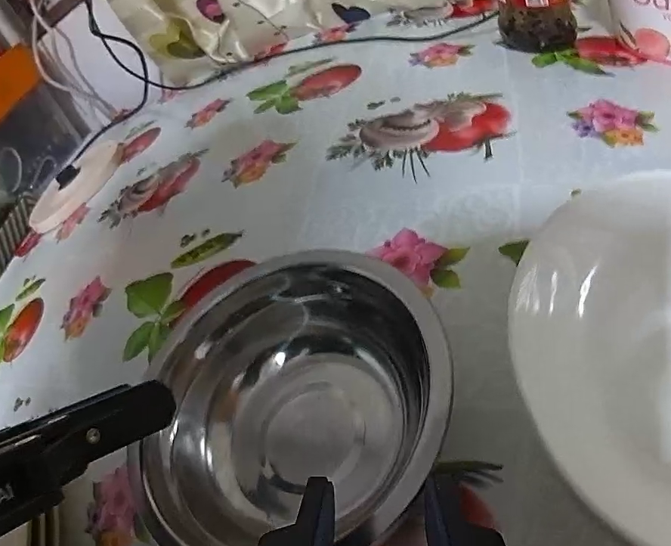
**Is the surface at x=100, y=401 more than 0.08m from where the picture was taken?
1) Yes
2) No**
1

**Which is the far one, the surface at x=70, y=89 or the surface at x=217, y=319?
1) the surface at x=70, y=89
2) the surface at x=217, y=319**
1

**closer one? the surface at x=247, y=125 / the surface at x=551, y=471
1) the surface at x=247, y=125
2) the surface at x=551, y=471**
2

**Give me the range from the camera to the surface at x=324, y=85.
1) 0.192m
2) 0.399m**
2

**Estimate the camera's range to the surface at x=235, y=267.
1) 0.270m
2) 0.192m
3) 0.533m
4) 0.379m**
1

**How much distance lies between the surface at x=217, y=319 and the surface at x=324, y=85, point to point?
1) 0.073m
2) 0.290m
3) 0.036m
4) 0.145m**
2

